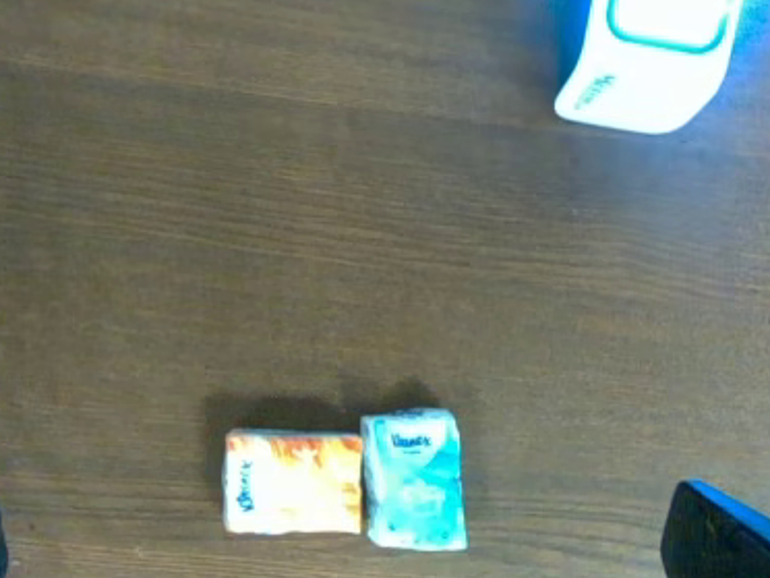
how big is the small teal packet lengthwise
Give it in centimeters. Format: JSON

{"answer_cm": 7.3}

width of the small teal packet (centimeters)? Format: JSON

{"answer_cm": 5.0}

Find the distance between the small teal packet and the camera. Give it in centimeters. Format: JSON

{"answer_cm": 37.0}

